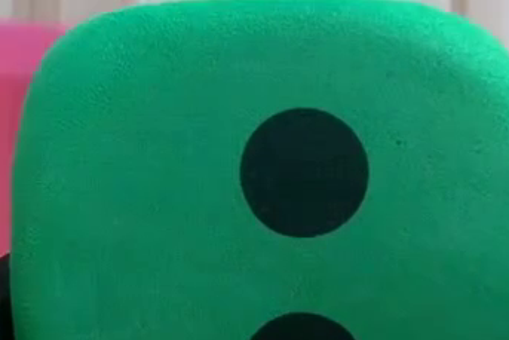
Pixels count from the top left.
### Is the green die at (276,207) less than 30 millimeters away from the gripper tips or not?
No

